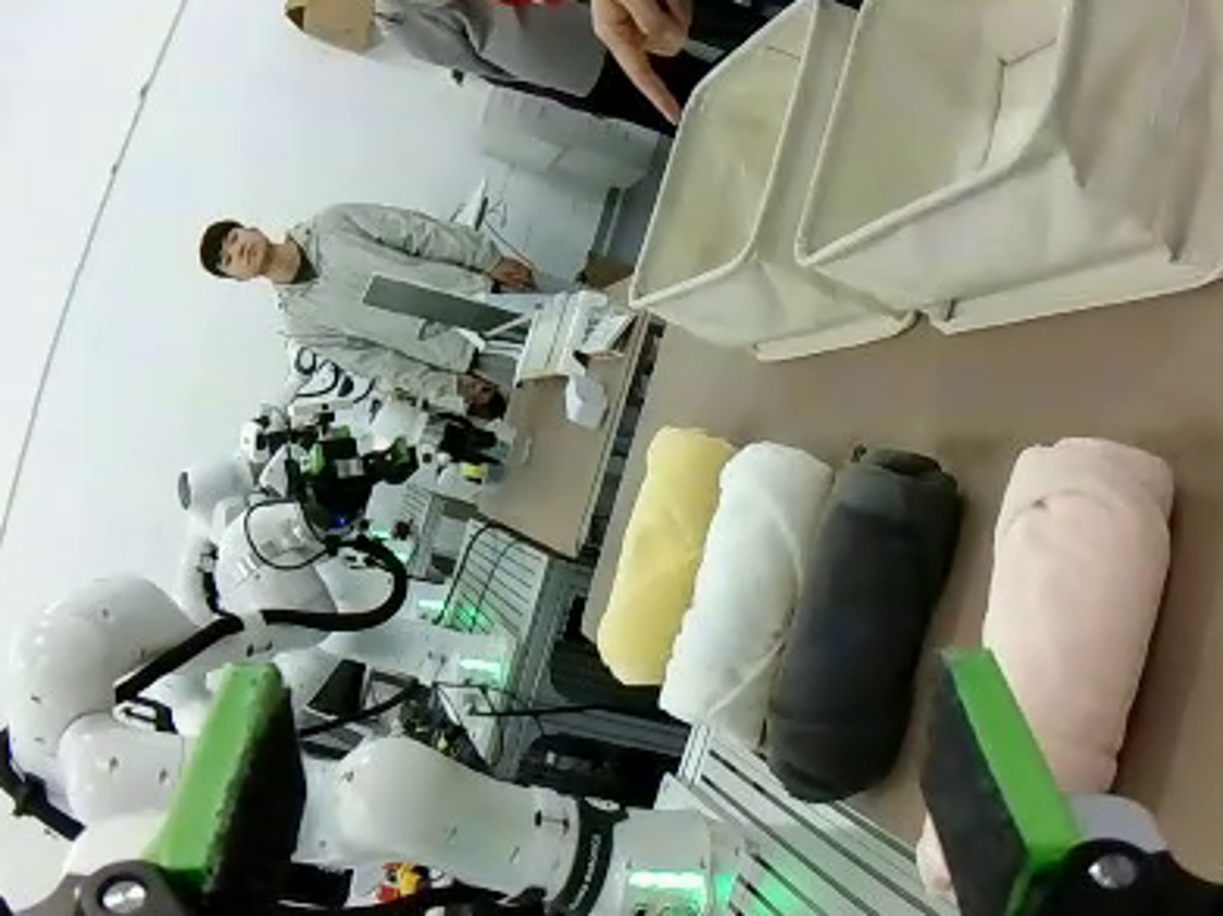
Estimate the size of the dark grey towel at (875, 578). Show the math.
Physical span ≈ 20.9 cm
Edge pixels: (815, 799), (909, 455)
Apparent span = sqrt((909 - 815)^2 + (799 - 455)^2) = 357 px
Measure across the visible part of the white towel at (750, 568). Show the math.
Physical span ≈ 20.1 cm
Edge pixels: (708, 723), (784, 449)
Apparent span = sqrt((784 - 708)^2 + (723 - 449)^2) = 284 px
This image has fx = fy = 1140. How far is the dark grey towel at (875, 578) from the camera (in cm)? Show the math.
Distance from the camera = focal length * physical span / apparent span = 1140 * 20.9 / 357 = 66.7 cm
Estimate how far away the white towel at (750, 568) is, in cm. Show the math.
Distance from the camera = focal length * physical span / apparent span = 1140 * 20.1 / 284 = 80.7 cm
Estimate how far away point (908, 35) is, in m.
0.754
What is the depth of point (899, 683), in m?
0.630
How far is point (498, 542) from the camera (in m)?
2.594
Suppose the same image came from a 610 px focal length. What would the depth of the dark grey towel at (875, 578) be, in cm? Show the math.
Distance from the camera = focal length * physical span / apparent span = 610 * 20.9 / 357 = 35.7 cm
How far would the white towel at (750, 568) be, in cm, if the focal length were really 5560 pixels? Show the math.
Distance from the camera = focal length * physical span / apparent span = 5560 * 20.1 / 284 = 393.5 cm
